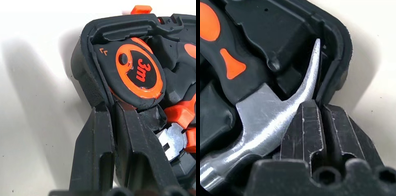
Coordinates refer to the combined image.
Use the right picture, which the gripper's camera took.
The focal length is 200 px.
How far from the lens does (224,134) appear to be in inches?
4.34

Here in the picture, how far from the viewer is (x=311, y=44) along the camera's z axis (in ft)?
0.400

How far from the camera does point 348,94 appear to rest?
0.124 m

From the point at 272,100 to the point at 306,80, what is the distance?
0.020 metres

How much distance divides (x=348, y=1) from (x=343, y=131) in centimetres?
10.9

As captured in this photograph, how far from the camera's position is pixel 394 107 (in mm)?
113

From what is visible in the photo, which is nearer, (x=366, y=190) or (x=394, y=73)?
(x=366, y=190)

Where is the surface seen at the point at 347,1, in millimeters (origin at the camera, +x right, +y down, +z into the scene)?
(35, -68, 142)

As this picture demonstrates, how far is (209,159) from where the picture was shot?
0.348ft

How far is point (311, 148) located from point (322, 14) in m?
0.083

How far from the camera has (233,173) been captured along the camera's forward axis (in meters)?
0.103

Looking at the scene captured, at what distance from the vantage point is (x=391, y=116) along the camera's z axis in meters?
0.113

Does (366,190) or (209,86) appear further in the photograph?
(209,86)

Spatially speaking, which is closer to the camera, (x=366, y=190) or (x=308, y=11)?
(x=366, y=190)

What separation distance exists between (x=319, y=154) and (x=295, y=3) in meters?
0.093

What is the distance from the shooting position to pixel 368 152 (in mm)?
64

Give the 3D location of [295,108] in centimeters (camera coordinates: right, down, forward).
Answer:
(-0.1, 0.6, 10.2)
